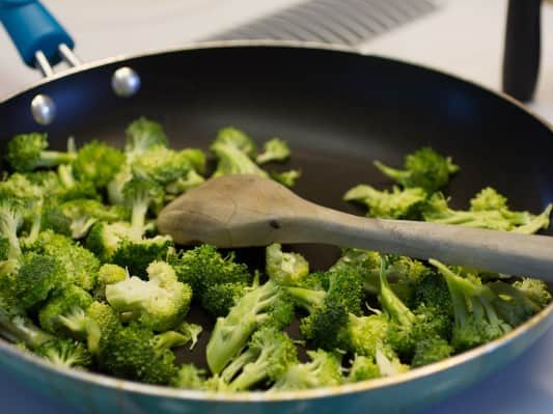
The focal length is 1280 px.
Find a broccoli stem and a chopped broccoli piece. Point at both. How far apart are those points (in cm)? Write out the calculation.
Broccoli stem: pixel (306, 297), depth: about 59.4 cm
Chopped broccoli piece: pixel (485, 216), depth: about 64.5 cm
Gap in the image plane: about 9.7 cm
Depth gap = 64.5 - 59.4 = 5.1 cm
Straight-line distance = sqrt(gap in the image plane^2 + depth gap^2) = sqrt(9.7^2 + 5.1^2) = 11.0 cm
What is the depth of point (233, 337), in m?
0.571
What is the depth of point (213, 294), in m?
0.598
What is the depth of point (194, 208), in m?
0.632
